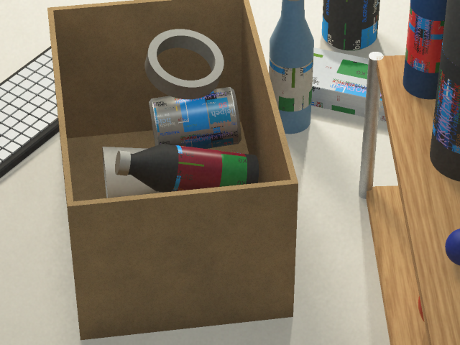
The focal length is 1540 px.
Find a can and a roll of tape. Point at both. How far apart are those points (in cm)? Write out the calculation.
Can: at (197, 120), depth ≈ 194.4 cm
Roll of tape: at (192, 44), depth ≈ 199.3 cm
Gap in the image plane ≈ 9.9 cm
Depth gap = 199.3 - 194.4 = 4.9 cm
Straight-line distance = √(gap in the image plane² + depth gap²) = √(9.9² + 4.9²) = 11.0 cm
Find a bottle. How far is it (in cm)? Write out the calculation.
Pixel: (187, 167)
Opposite edges: (115, 168), (258, 168)
Size in pixels = 258 - 115 = 143 px
Physical size ≈ 17.7 cm
Distance from the camera = focal length · physical size / size in pixels = 1540 · 17.7 / 143 = 190.6 cm
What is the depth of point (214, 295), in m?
1.836
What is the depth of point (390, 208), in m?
2.006
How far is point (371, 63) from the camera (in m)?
1.892
